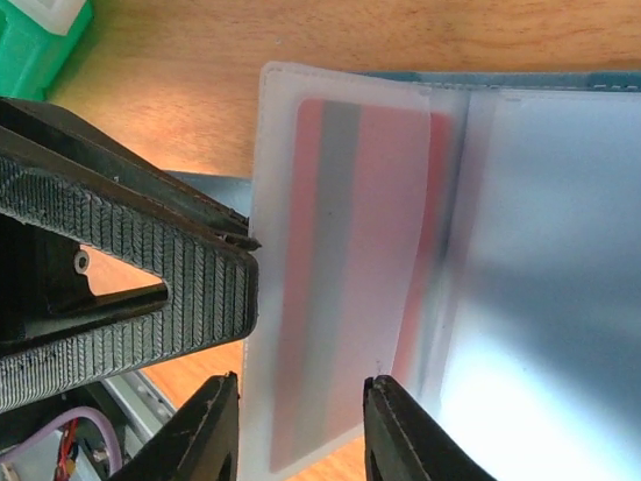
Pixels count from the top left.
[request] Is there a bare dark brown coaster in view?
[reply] No.
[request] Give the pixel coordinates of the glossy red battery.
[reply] Not in view.
[request] Find the reddish-pink card. Give the pixel, then the depth in centimetres.
[reply] (348,252), 11.2 cm
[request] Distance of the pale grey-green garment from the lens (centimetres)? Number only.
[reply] No pale grey-green garment visible.
